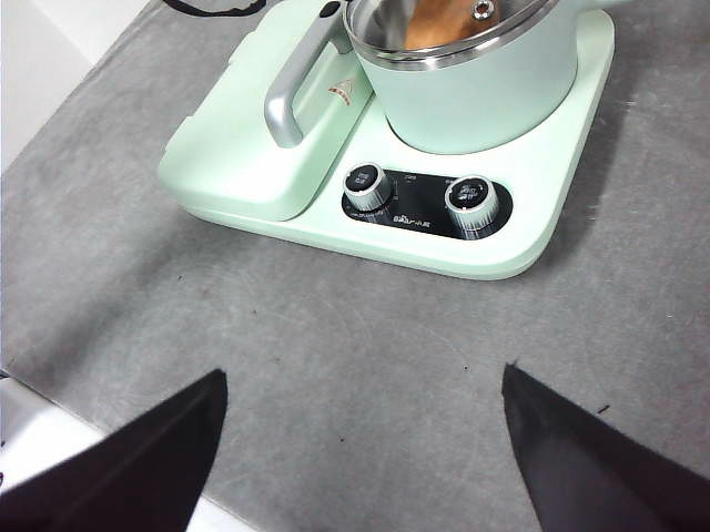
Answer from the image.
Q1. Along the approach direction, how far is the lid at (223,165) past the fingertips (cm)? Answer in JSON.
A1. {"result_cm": 32.9}

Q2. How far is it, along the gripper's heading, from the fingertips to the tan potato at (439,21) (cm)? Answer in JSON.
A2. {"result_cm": 26.8}

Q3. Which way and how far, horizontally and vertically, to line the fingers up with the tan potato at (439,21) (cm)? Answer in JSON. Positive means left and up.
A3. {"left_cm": -5.0, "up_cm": 10.2}

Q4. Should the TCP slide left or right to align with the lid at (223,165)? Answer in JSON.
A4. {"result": "left"}

